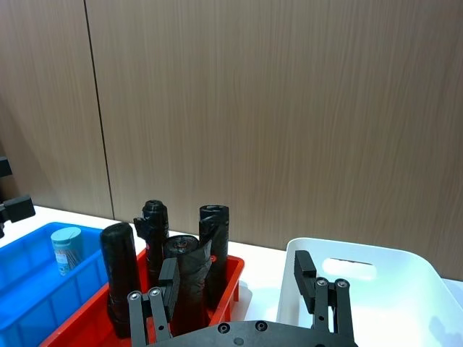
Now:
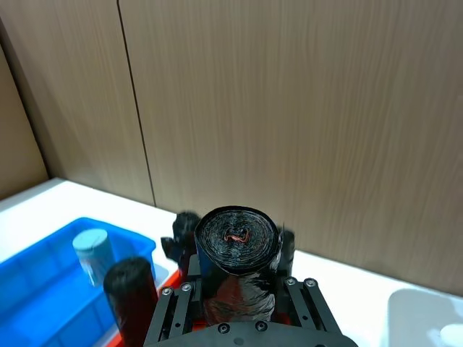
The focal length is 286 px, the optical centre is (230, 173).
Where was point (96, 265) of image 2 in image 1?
[71, 256]
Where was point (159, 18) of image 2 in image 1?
[126, 66]
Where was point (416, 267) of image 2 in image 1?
hidden
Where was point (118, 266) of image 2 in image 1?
[108, 227]
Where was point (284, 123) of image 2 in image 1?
[221, 143]
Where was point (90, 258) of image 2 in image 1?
[66, 249]
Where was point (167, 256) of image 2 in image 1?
[138, 235]
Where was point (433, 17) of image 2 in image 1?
[304, 77]
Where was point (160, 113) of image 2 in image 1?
[124, 138]
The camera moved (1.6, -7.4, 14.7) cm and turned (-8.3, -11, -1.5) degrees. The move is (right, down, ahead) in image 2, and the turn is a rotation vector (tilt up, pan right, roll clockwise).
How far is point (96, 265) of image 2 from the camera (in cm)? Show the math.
Same point in image 1: (71, 256)
Lens distortion: small
Corrected for the turn = (71, 256) rotated by (8.3, 11, 1.5) degrees = (139, 205)
Disparity in y = 205 - 265 = -60 px
Pixels from centre = 205 - 173 = 32 px
Depth = (focal length × move down - pixels from centre × move ahead) / disparity = (286 × (-7.4) - 32 × 14.7) / (-60) = (-2116.4 - 470.4) / (-60) = -2586.8 / (-60) = 43.1 cm
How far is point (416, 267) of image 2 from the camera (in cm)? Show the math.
Same point in image 1: hidden, so can't triangulate
Estimated depth ≈ 42.2 cm
